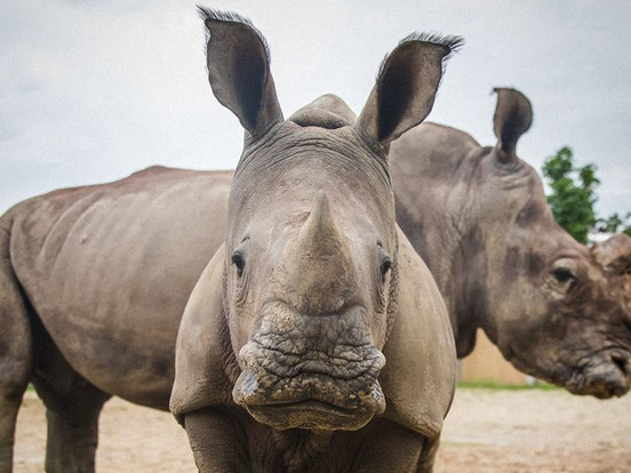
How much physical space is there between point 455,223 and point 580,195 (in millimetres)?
30172

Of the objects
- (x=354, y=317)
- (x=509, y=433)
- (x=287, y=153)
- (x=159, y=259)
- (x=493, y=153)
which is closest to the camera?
(x=354, y=317)

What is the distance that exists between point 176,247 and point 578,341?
2670mm

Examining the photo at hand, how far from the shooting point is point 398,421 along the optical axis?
3342 mm

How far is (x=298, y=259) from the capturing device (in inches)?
103

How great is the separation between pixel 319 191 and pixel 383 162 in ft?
3.14

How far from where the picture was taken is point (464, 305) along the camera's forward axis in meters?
6.16

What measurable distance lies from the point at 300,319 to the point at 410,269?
4.60 feet

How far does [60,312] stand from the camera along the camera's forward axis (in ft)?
17.3

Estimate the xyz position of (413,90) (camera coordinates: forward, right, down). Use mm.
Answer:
(3541, 390, -581)

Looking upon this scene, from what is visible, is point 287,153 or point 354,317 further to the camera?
point 287,153

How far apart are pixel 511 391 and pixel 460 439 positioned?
33.7 ft

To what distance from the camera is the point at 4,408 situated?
5.45 m

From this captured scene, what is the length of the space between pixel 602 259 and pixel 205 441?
138 inches

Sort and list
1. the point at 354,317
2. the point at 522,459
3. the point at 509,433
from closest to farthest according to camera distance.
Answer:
the point at 354,317 < the point at 522,459 < the point at 509,433

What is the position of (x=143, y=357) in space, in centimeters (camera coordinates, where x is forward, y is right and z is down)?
(487, -94, 66)

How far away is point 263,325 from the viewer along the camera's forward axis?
2.58m

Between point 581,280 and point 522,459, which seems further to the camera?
point 522,459

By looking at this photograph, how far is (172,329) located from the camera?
479 cm

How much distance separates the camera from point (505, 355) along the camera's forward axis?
20.2ft

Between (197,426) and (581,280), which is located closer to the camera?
(197,426)

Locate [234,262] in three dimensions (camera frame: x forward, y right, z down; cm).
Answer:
(307, -28, 9)

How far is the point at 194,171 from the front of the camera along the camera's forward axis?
5.86 metres
